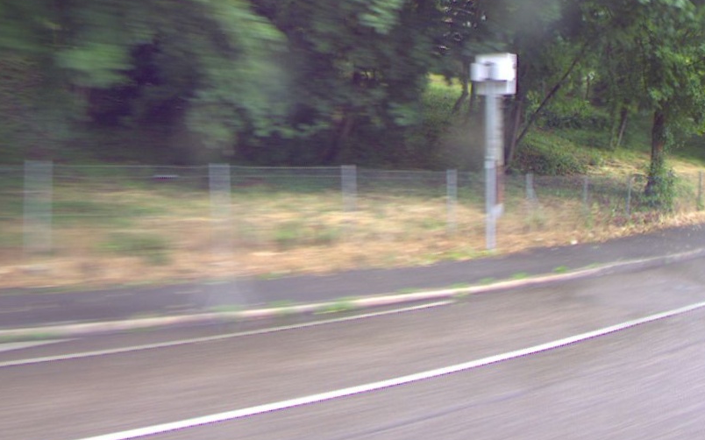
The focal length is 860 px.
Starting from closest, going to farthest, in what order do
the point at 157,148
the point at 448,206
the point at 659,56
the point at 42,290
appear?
1. the point at 42,290
2. the point at 448,206
3. the point at 157,148
4. the point at 659,56

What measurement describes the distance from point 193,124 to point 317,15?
358 cm

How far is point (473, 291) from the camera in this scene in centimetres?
1136

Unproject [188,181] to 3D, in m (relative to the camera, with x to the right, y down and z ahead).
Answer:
(-3.07, -0.67, 15.79)

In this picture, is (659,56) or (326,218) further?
(659,56)

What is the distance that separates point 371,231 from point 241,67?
3.88m

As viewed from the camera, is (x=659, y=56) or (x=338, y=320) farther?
(x=659, y=56)

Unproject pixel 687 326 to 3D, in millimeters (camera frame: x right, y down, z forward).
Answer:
(3235, 987, 9223)

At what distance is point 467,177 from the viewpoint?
66.3 ft

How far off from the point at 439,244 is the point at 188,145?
16.8 feet

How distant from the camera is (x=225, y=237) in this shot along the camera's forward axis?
432 inches

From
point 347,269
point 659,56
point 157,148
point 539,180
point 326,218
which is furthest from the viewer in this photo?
point 539,180

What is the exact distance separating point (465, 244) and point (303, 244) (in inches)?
128

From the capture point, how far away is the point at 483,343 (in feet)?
26.7

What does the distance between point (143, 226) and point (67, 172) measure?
4479 mm

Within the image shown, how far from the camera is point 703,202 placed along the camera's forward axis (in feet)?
83.6

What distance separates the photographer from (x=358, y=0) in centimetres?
1434

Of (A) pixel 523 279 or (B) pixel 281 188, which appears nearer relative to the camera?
(A) pixel 523 279

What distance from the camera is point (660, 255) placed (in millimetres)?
16522

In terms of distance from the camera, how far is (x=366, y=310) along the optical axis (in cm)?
966

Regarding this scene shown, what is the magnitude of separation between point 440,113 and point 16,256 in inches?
738

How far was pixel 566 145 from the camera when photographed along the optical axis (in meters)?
26.9

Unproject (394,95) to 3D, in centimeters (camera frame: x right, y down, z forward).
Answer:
(74, -227, 1666)
